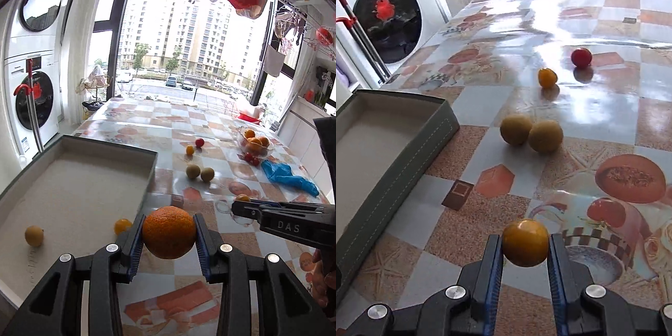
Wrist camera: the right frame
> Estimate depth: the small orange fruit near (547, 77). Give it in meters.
around 0.245 m
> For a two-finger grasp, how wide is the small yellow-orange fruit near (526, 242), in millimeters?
around 21 mm
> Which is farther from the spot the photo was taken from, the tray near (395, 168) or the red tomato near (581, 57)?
the red tomato
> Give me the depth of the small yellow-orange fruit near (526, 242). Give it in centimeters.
around 11.1 cm
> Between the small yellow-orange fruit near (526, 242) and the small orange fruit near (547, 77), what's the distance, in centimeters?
around 18.7 cm
